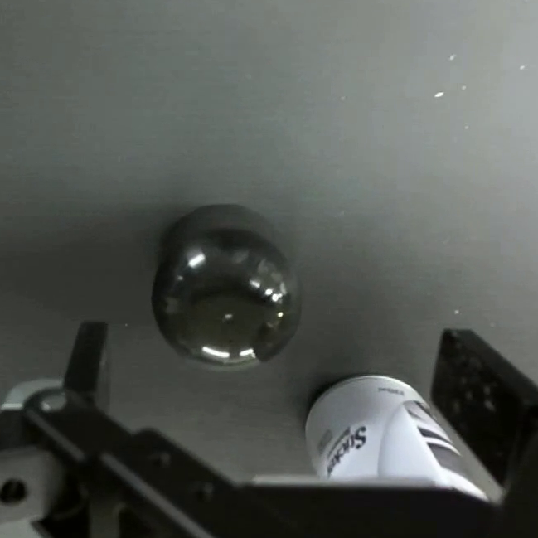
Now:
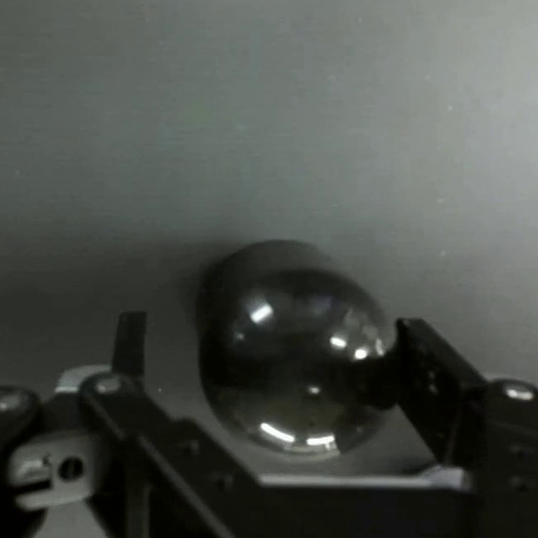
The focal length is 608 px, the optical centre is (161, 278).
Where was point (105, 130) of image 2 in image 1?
[79, 118]
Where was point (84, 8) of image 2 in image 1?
[57, 21]
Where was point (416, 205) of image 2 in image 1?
[330, 172]
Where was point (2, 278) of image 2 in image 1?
[3, 239]
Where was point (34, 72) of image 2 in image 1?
[20, 73]
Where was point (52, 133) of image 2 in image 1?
[37, 122]
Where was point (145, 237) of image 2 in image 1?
[114, 203]
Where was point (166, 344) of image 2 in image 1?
[135, 288]
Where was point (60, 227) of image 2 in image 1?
[47, 196]
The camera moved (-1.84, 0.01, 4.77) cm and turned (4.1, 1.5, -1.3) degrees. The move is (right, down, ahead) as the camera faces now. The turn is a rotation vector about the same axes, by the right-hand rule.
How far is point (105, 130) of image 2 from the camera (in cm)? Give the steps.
In image 1: (79, 118)
Lens distortion: small
With the camera's turn undone = (79, 118) rotated by (-4.1, -1.5, 1.3) degrees = (67, 161)
Parallax in x = 67 − 105 = -38 px
Pixels from centre = 67 − 161 = -94 px
Depth = (focal length × move right − pixels from centre × move ahead) ÷ parallax = (608 × (-1.84) − (-94) × 4.77) ÷ (-38) = (-1118.72 − (-448.38)) ÷ (-38) = -670.34 ÷ (-38) = 17.6 cm
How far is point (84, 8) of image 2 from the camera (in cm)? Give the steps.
In image 1: (57, 21)
Lens distortion: small
With the camera's turn undone = (57, 21) rotated by (-4.1, -1.5, 1.3) degrees = (49, 67)
Parallax in y = 67 − 8 = 59 px
Pixels from centre = 67 − 278 = -211 px
Depth = (focal length × move down − pixels from centre × move ahead) ÷ parallax = (608 × 0.01 − (-211) × 4.77) ÷ 59 = (6.08 − (-1006.47)) ÷ 59 = 1012.55 ÷ 59 = 17.2 cm
